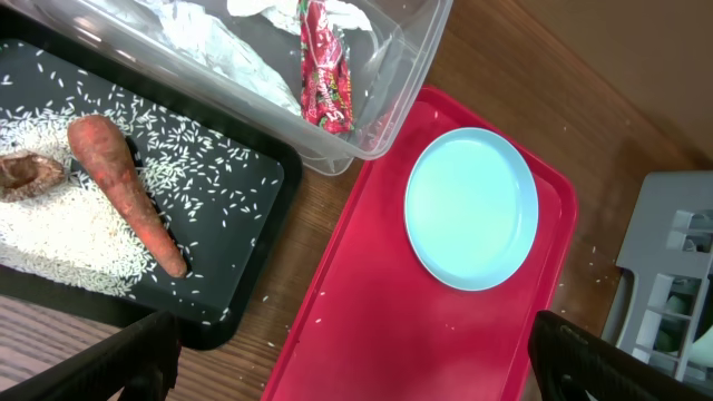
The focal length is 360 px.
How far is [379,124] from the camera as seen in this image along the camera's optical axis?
1.037 ft

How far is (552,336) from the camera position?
0.279ft

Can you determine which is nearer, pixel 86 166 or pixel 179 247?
pixel 86 166

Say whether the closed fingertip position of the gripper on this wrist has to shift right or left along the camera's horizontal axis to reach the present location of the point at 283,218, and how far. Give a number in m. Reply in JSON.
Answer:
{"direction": "left", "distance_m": 0.067}

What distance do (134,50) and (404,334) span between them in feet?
1.182

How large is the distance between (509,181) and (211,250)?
352 millimetres

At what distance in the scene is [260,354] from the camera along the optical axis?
0.344 m

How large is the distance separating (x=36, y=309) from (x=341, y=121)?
11.89 inches

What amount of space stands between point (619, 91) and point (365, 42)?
0.415 m

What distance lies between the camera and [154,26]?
1.018ft

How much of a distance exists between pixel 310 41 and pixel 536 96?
31.4 cm

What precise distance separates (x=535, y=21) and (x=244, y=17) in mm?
382

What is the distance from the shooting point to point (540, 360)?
0.090 metres

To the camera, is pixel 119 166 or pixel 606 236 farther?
pixel 606 236

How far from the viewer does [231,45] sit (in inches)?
12.87

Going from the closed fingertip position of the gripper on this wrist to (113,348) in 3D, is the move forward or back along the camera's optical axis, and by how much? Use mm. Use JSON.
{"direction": "back", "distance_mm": 24}

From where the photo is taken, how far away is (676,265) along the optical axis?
46.1 cm

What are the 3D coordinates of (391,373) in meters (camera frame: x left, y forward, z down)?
(-0.037, 0.390, 0.186)

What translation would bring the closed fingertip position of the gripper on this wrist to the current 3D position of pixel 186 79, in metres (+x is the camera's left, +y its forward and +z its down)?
(0.129, 0.178, -0.127)

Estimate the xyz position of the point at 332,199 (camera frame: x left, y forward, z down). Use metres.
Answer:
(0.025, 0.375, -0.002)

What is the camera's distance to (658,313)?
0.459 meters

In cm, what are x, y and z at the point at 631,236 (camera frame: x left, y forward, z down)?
(-40.3, 52.6, 5.1)

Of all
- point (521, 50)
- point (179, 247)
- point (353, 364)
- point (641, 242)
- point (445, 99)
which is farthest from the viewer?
point (641, 242)

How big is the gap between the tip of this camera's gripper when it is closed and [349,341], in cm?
30.0

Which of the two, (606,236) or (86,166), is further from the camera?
(606,236)

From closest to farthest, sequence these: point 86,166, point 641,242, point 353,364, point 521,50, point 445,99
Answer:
point 86,166
point 353,364
point 445,99
point 521,50
point 641,242

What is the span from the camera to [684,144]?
58.2cm
